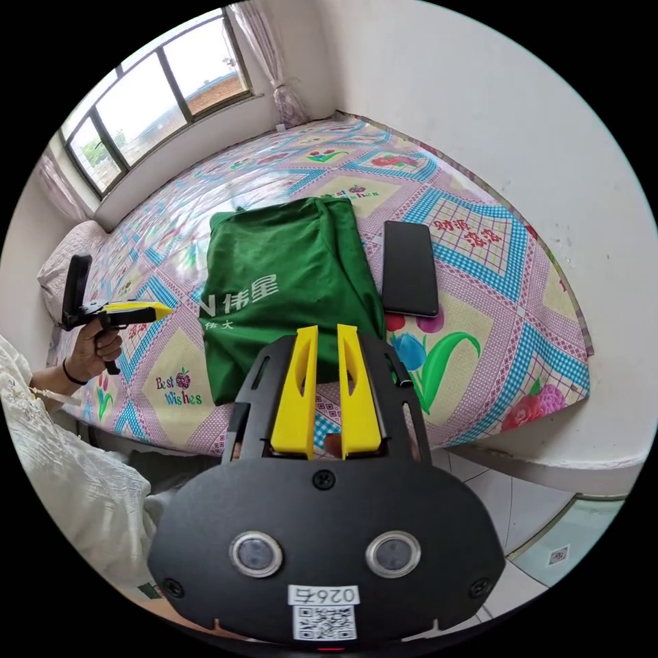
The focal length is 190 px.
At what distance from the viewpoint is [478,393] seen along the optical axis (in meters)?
0.257

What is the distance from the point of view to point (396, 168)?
0.514m

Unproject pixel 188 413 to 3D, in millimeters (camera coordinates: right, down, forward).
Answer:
(-299, 170, 318)

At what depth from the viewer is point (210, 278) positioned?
13.35 inches

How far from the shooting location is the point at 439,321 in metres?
0.299

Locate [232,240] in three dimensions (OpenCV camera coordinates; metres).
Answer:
(-0.239, -0.226, 0.405)

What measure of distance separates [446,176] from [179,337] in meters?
0.962

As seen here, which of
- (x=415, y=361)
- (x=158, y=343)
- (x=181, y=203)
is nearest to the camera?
(x=415, y=361)

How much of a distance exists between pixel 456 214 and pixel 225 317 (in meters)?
0.605

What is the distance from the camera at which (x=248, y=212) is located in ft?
1.404

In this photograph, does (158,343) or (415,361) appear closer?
(415,361)

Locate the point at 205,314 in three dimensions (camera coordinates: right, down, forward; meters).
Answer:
(-0.247, -0.036, 0.336)

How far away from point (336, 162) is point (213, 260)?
2.076 ft

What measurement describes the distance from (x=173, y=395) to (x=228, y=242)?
0.382 metres

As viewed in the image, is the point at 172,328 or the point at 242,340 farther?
the point at 172,328

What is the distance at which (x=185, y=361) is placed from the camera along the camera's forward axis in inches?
13.86

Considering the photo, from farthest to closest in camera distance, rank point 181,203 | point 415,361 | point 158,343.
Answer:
1. point 181,203
2. point 158,343
3. point 415,361

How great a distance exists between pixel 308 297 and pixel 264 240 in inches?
8.00

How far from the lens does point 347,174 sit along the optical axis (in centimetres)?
52.9

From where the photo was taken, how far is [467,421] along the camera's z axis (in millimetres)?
260

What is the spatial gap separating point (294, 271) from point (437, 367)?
30.2 centimetres

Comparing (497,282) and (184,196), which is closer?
(497,282)

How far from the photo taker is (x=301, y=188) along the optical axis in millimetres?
536
